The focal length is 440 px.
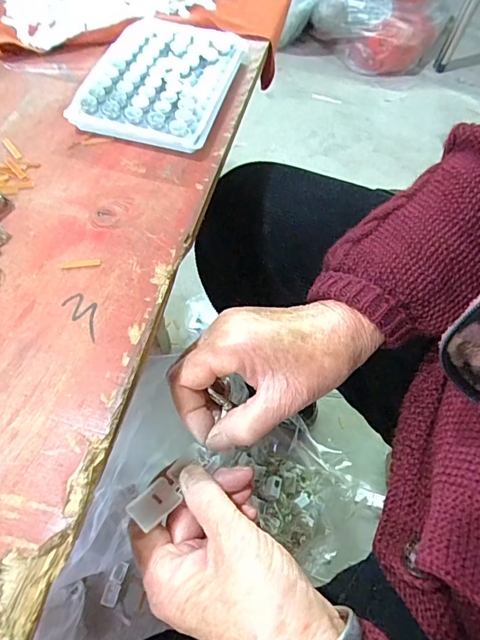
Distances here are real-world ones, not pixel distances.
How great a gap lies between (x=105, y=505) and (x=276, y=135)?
0.943m

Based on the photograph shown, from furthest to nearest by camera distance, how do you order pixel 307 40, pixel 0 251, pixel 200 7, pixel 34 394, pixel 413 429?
pixel 307 40
pixel 200 7
pixel 413 429
pixel 0 251
pixel 34 394

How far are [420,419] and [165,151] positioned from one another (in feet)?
0.792

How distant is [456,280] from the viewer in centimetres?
26.6

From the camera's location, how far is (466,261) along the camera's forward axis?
0.267 meters

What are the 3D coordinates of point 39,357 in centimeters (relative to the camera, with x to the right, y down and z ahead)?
(-9.9, 1.9, 21.5)

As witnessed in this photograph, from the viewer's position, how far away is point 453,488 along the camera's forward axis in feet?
0.774

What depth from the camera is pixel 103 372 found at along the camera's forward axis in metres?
0.211

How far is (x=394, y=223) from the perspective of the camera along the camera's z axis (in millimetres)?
297

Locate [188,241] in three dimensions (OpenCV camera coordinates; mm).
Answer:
(-31, -47, 257)

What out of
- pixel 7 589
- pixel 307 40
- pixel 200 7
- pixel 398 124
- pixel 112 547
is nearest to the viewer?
pixel 7 589

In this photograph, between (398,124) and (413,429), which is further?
(398,124)

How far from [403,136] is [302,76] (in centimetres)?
35.4

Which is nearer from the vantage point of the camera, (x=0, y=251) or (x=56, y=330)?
(x=56, y=330)

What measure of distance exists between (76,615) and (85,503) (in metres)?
0.555

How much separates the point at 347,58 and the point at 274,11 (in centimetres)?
104.0

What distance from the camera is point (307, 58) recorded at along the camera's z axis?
1.296 m

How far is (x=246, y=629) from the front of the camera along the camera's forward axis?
19.2 cm

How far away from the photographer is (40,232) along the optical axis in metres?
0.256

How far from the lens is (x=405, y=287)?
26.3 cm

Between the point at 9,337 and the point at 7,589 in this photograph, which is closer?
the point at 7,589

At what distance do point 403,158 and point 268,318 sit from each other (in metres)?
1.009

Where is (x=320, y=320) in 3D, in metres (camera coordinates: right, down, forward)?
(0.049, 0.000, 0.265)
